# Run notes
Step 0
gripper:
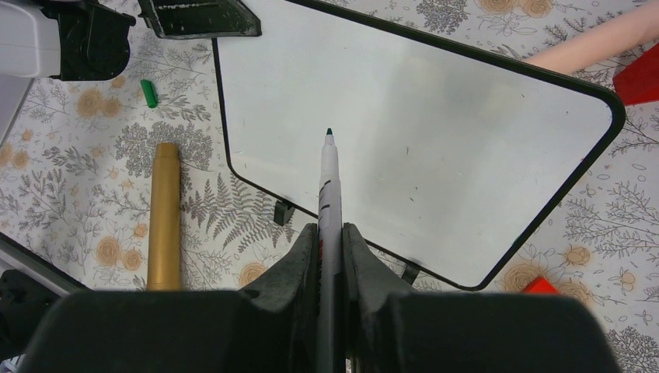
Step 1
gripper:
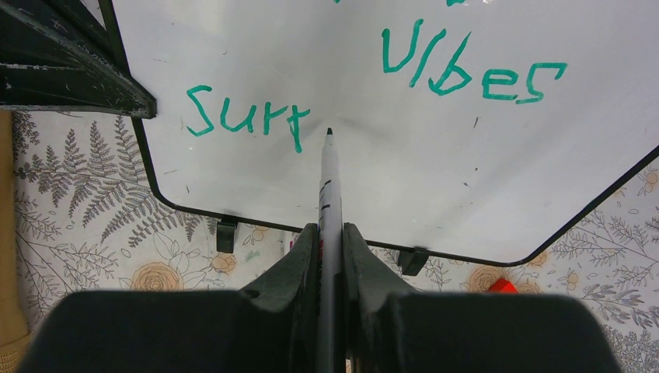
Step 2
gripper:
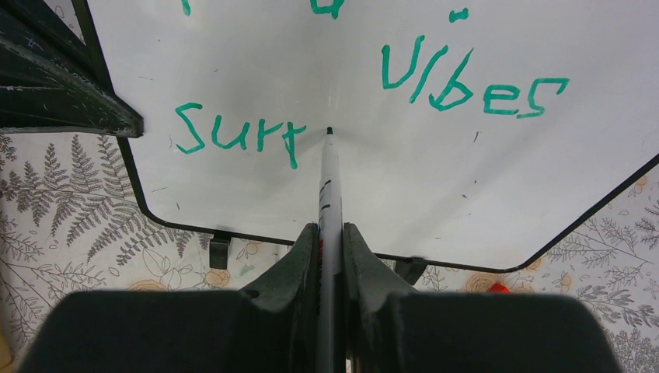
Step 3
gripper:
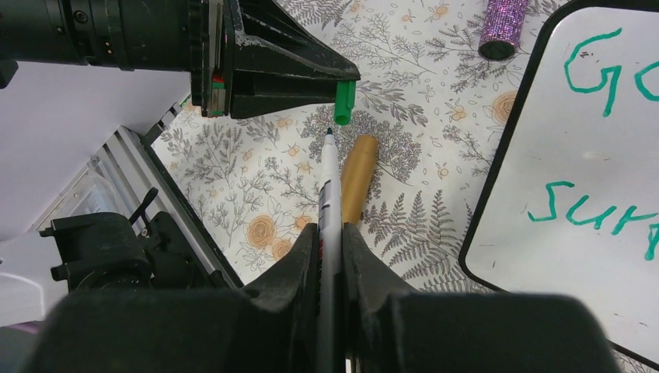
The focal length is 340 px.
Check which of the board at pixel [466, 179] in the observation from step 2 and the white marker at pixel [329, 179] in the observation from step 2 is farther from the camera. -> the board
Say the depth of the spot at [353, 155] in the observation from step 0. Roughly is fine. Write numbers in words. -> twenty-nine centimetres
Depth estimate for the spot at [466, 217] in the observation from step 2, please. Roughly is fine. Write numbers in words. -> twenty-three centimetres
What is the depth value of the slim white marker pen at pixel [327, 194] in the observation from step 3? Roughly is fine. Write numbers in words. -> fourteen centimetres
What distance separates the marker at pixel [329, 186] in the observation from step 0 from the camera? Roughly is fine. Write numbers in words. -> fifteen centimetres
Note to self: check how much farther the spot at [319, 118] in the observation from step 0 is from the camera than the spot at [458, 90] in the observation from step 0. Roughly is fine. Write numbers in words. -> five centimetres
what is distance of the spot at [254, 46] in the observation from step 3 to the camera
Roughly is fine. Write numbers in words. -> eighteen centimetres
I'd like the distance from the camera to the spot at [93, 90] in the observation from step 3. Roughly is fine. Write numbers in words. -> fifty centimetres
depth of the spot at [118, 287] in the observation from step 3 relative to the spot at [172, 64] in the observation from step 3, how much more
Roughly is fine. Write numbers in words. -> ten centimetres
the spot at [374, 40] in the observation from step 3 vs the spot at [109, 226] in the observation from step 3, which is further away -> the spot at [374, 40] in the observation from step 3
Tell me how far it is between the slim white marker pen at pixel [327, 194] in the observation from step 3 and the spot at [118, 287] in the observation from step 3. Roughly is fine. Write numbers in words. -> twenty-six centimetres
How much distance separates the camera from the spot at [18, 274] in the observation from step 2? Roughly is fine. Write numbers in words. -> twenty-five centimetres
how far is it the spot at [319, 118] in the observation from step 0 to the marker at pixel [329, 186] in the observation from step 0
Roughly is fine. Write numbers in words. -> fourteen centimetres
